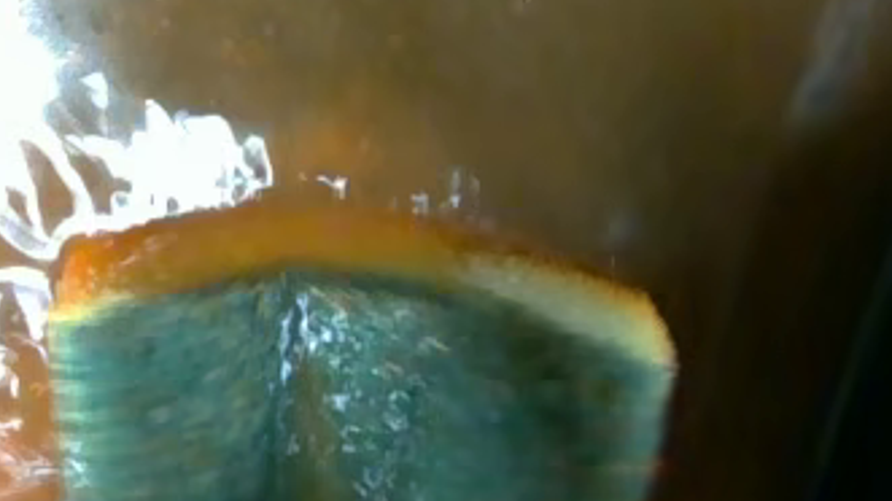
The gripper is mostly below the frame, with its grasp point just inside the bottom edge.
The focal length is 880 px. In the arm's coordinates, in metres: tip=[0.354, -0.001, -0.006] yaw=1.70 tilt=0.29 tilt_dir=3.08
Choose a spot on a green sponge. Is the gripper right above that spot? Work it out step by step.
Green sponge: pixel (351, 448)
Going straight down, the gripper lands at: (344, 487)
Gap right in the image ≈ 0.000 m
Gap up in the image ≈ 0.006 m
Image right, in the arm's axes = (cos(yaw), sin(yaw)) = (cos(1.70), sin(1.70)) = (-0.129, 0.992)
Image up, in the arm's axes = (-sin(yaw), cos(yaw)) = (-0.992, -0.129)
Move = gap right × image right + gap up × image up = 0.000 × (-0.129, 0.992) + 0.006 × (-0.992, -0.129) = (-0.006, -0.001) m
Target = tip + move = (0.354, -0.001) + (-0.006, -0.001) = (0.348, -0.002) m
Length of the move = √((-0.006)² + (-0.001)²) = 0.006 m
Lined up (within 0.02 m)? 0.006 < 0.02, so yes
